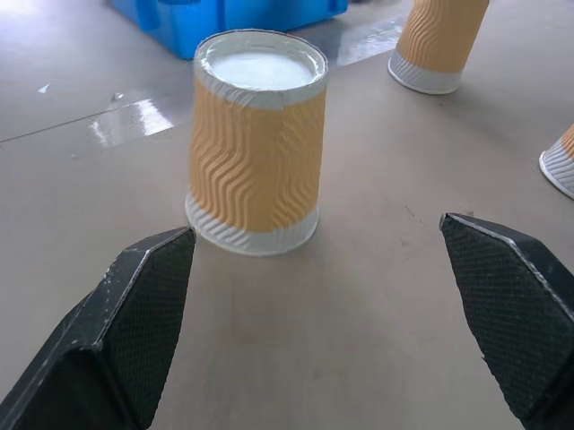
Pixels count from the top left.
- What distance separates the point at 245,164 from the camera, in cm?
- 14.4 centimeters.
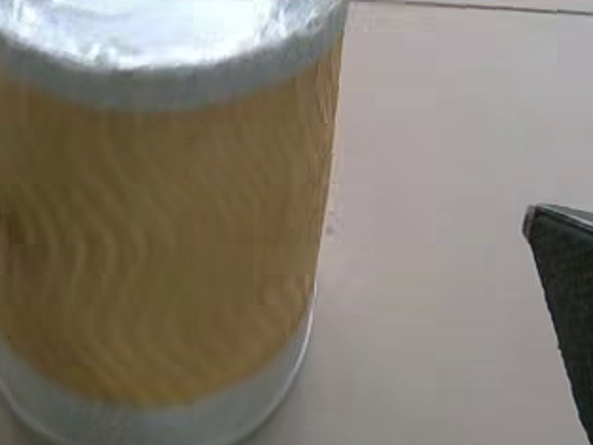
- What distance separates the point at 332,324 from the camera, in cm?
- 15.9 centimeters.
